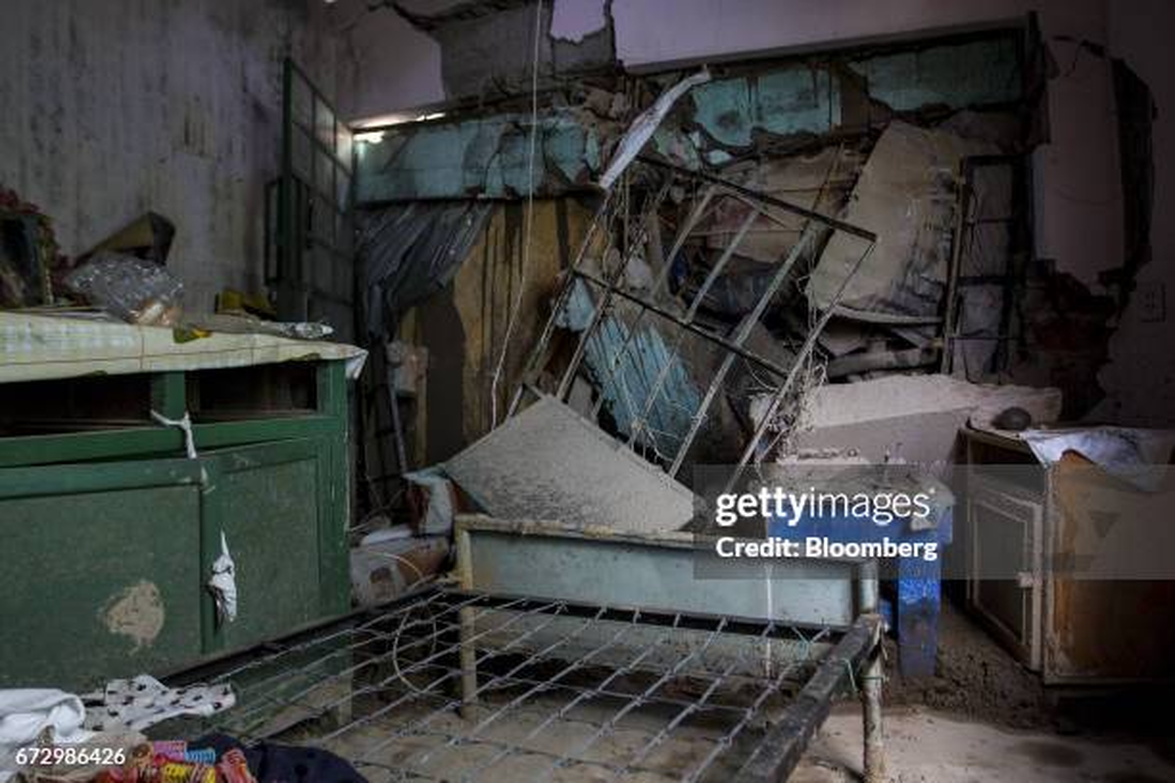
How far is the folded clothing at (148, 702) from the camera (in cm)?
201.4
